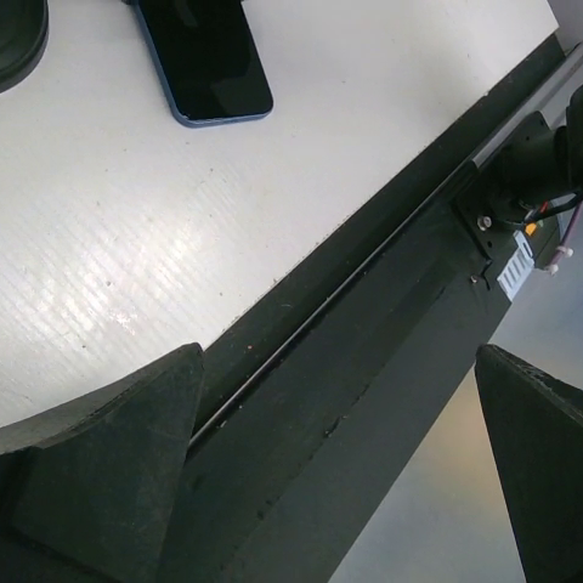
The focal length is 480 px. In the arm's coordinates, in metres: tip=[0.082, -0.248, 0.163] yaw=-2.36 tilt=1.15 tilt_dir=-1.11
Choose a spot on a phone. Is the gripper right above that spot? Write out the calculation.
Phone: at (199, 39)
Where the gripper would land: (184, 364)
Offset right in the image ≈ -0.005 m (measured in the arm's xy plane; from this camera angle, the point appears right of the landing spot)
Offset up in the image ≈ 0.204 m
Image right, in the arm's axes = (cos(yaw), sin(yaw)) = (cos(-2.36), sin(-2.36)) = (-0.710, -0.704)
Image up, in the arm's axes = (-sin(yaw), cos(yaw)) = (0.704, -0.710)
Move = offset right × image right + offset up × image up = -0.005 × (-0.710, -0.704) + 0.204 × (0.704, -0.710) = (0.147, -0.141) m
New position = tip + move = (0.082, -0.248) + (0.147, -0.141) = (0.229, -0.389) m
Distance to move = √(0.147² + (-0.141)²) = 0.204 m
Lined up (within 0.02 m)? 0.204 ≥ 0.02, so no
